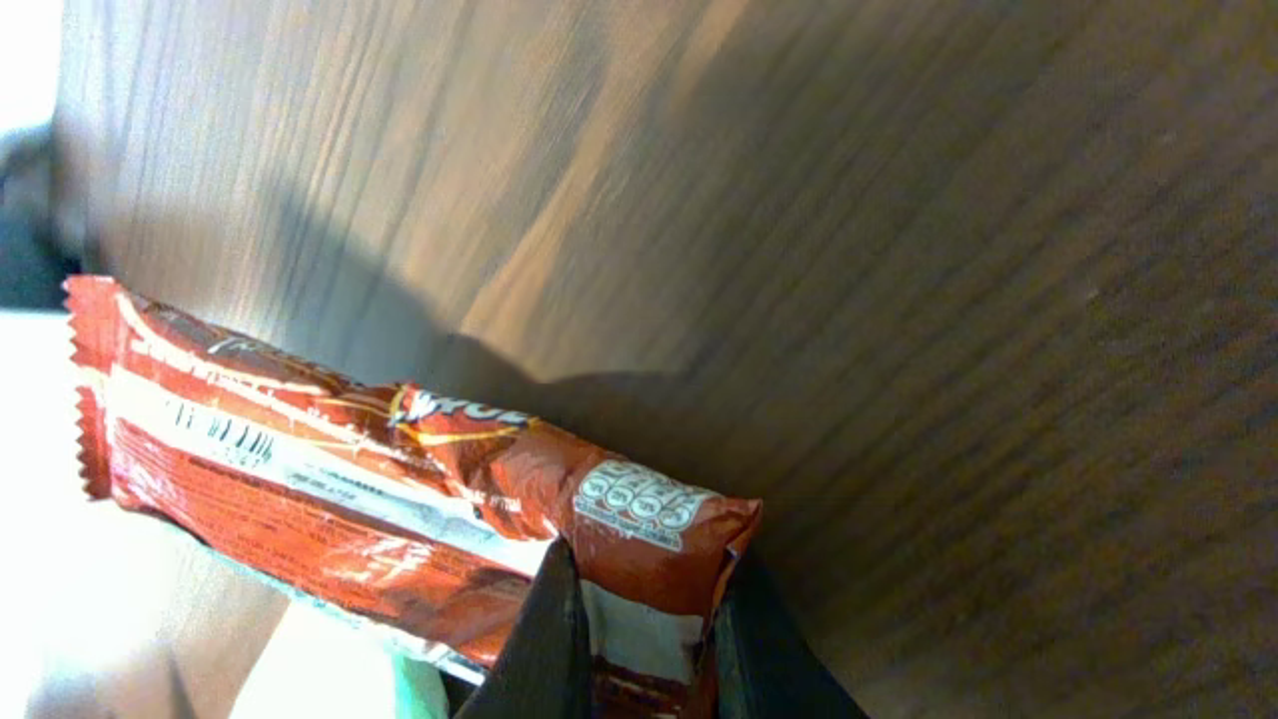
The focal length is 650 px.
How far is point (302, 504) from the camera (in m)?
0.114
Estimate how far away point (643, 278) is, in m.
0.105
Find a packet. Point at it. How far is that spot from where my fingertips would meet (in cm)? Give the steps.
Where the fingertips would meet: at (631, 594), depth ~ 9.5 cm
Packet: at (392, 496), depth ~ 10.7 cm
Ahead = object depth - fingertip depth = 10.7 - 9.5 = 1.2 cm
Right of the fingertips ~ -4.0 cm
Down from the fingertips ~ -1.2 cm
Straight-line distance = sqrt(ahead**2 + right**2 + down**2) = sqrt(1.2**2 + (-4.0)**2 + (-1.2)**2) = 4.3 cm
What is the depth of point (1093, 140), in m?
0.067
